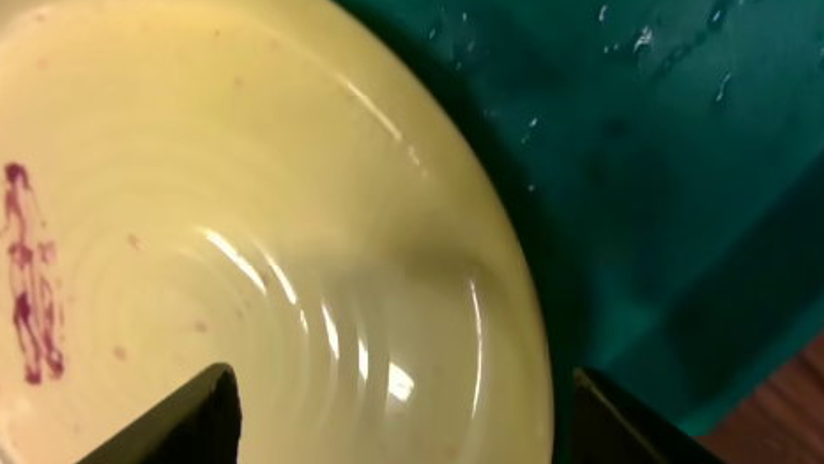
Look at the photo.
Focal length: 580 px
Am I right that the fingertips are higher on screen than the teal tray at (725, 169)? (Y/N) N
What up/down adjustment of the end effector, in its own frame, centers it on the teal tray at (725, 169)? Up 1.2 in
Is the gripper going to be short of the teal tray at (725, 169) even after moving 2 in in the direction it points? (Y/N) N
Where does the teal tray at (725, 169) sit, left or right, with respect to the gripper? Right
